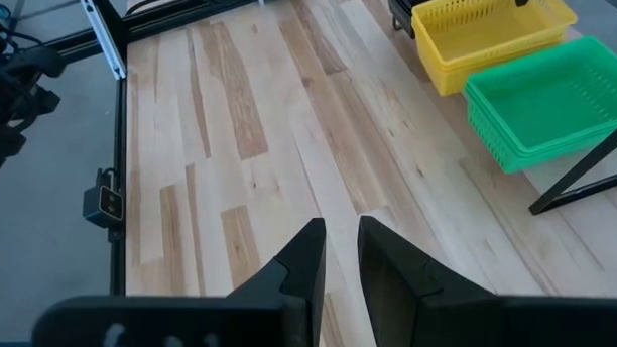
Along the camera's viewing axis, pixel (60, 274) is 1.447 m out.
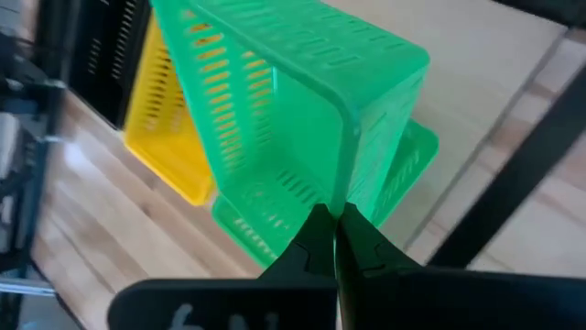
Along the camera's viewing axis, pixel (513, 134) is 0.227 m out.
